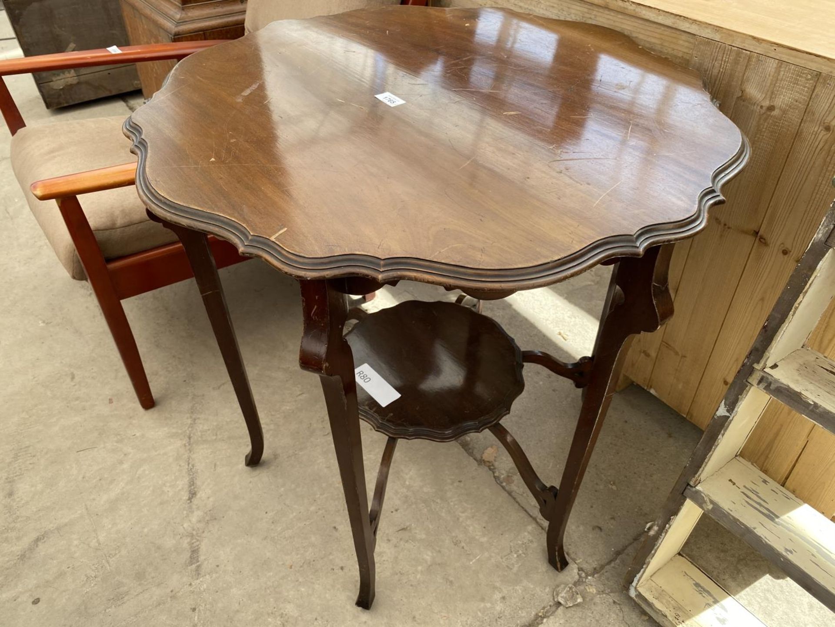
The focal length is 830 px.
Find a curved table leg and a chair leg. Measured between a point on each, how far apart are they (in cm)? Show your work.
Curved table leg: at (339, 413), depth ≈ 117.9 cm
Chair leg: at (106, 296), depth ≈ 167.6 cm
Gap across the image ≈ 54.6 cm
Depth gap = 167.6 − 117.9 = 49.7 cm
Distance = √(gap across the image² + depth gap²) = √(54.6² + 49.7²) = 73.8 cm
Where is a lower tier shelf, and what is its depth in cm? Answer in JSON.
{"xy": [437, 370], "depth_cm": 156.1}
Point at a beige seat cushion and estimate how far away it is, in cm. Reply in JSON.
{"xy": [98, 206], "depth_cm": 165.4}
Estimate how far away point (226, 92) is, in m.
1.320
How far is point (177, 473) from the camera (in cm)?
169.6
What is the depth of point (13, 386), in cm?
188.6
